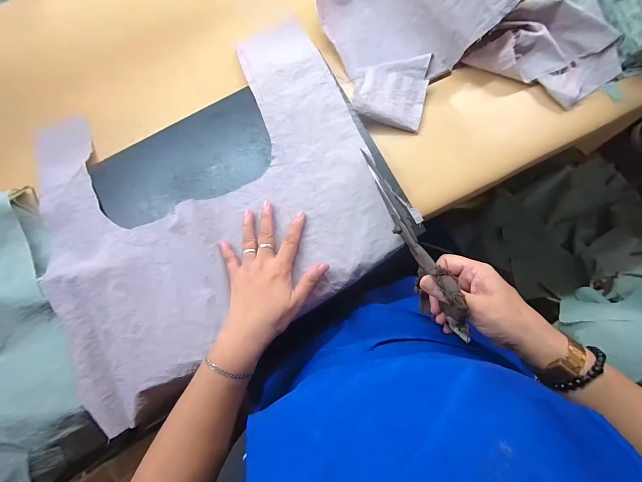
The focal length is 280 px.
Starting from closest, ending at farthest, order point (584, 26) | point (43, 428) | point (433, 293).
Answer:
point (433, 293) < point (43, 428) < point (584, 26)

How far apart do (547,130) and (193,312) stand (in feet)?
1.72

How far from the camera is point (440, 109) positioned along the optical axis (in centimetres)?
38.8

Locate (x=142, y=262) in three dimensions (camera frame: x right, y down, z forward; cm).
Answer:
(-22.8, 2.8, 35.6)

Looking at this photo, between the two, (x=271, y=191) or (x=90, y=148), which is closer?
(x=271, y=191)

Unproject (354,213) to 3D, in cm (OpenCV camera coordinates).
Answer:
(4.2, -3.4, 34.9)

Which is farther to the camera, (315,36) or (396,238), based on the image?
(315,36)

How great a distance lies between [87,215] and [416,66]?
19.39 inches

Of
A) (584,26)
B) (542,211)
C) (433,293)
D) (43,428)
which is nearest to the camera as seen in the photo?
(433,293)

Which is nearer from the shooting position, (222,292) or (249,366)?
(249,366)

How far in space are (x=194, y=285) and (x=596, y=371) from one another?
41.1 centimetres

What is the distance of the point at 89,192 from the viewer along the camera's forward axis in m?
0.38

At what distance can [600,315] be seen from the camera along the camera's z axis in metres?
0.51

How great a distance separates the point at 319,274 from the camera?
0.33 meters

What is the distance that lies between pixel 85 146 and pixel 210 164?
198mm

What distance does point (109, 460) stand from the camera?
0.54 meters

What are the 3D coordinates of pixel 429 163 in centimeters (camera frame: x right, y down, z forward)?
(15.1, -10.8, 38.7)

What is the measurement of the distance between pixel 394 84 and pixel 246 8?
0.28 m

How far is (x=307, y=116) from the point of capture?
1.226ft

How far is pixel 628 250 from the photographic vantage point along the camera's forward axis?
678mm

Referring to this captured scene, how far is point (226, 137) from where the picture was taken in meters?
0.39

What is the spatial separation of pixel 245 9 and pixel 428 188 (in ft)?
1.34

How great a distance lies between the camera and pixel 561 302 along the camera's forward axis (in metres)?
0.60
